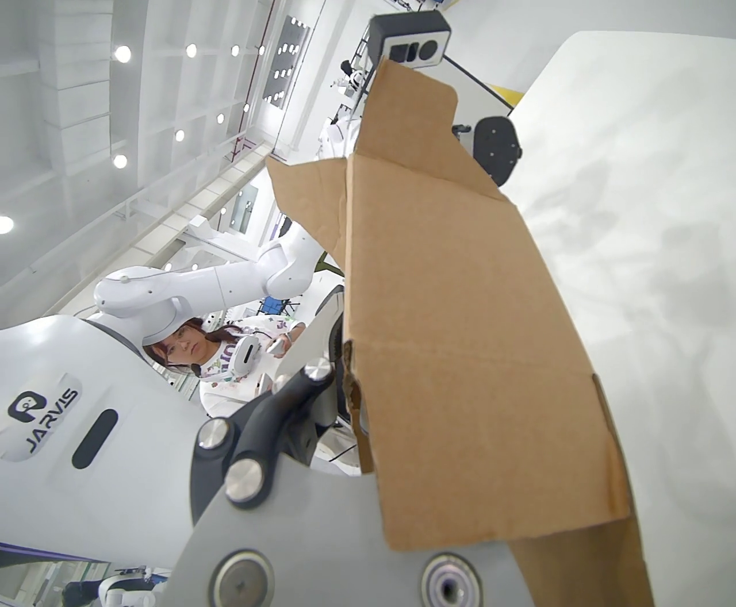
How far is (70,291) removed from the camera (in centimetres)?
370.1

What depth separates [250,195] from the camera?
5662mm

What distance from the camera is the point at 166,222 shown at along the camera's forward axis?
4748 mm

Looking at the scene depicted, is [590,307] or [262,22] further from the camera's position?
[262,22]

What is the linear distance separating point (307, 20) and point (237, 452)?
21.417ft

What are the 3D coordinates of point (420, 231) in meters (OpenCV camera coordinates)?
(0.017, -0.017, 0.086)

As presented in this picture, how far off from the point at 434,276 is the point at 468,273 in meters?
0.011

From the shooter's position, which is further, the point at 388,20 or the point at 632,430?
the point at 388,20

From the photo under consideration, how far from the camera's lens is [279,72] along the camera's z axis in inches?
202.83

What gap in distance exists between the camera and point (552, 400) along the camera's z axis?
6.6 centimetres

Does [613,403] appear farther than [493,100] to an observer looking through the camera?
No

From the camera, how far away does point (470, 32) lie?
2048mm

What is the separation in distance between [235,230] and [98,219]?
88.59 inches

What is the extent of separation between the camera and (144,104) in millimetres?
3737

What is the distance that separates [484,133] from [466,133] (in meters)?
0.017

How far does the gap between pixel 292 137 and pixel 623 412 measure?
6.571 m

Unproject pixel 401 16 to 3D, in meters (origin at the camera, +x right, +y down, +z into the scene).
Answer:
(0.029, -0.229, 0.222)

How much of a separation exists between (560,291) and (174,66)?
5.823m

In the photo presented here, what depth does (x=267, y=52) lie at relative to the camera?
4.978 meters

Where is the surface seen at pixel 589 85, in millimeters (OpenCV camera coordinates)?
(286, -255, 328)

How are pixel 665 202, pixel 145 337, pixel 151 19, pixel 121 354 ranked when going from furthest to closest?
pixel 151 19, pixel 145 337, pixel 121 354, pixel 665 202

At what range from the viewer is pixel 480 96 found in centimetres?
119.6

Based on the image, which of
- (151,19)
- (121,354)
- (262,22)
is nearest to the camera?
(121,354)
